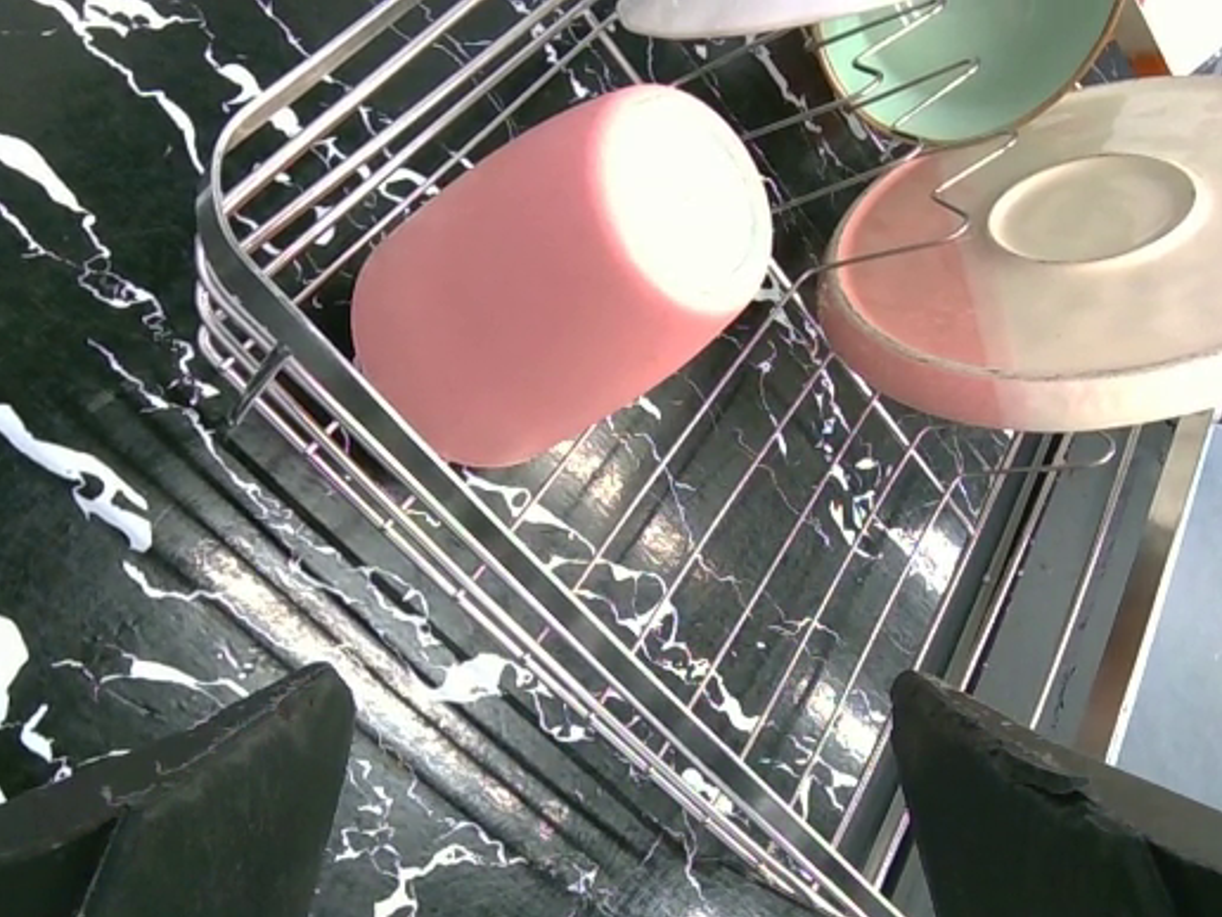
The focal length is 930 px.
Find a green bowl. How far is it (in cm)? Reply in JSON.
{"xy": [1031, 46], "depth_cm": 37.8}
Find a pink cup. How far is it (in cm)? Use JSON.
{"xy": [600, 247], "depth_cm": 19.0}
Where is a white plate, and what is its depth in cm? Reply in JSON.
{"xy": [1173, 247], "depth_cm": 31.6}
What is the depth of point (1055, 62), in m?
0.375
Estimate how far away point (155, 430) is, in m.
0.256
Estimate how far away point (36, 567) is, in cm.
23.6
